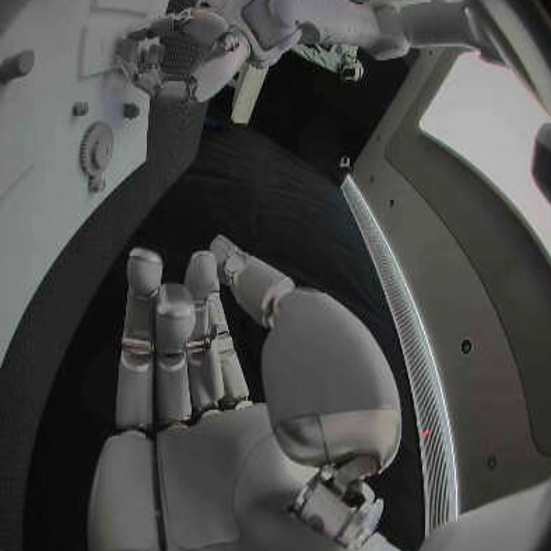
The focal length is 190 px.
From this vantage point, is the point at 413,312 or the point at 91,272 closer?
the point at 91,272

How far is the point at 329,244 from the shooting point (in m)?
1.388

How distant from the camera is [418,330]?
110.1 cm

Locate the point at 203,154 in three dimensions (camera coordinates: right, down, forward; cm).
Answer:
(-50.0, -71.8, 120.3)

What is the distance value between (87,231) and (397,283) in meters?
1.733

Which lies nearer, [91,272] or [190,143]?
[91,272]

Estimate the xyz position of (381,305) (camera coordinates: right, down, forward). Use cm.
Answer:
(84.3, 17.4, 136.7)

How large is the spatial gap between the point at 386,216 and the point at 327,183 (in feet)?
2.619

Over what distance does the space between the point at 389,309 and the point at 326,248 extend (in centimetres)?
69.9

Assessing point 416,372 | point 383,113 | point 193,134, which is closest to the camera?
point 193,134

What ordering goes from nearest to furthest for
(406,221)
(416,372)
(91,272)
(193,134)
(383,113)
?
(91,272)
(193,134)
(416,372)
(406,221)
(383,113)

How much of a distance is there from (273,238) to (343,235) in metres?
0.789

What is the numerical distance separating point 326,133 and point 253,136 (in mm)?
806

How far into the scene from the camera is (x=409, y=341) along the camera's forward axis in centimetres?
116.0

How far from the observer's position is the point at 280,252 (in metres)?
1.057

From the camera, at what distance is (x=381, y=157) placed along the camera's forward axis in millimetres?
1644

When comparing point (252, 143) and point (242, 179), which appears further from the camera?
point (252, 143)

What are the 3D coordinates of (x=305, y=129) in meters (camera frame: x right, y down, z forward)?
(0.363, -1.306, 1.882)

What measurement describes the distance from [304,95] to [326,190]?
0.852 meters

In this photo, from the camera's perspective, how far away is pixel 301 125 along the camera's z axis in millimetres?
1856

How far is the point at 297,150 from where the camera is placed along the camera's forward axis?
204.1 centimetres

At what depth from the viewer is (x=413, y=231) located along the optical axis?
126.0 centimetres

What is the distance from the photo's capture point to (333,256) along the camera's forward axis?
1.325 metres
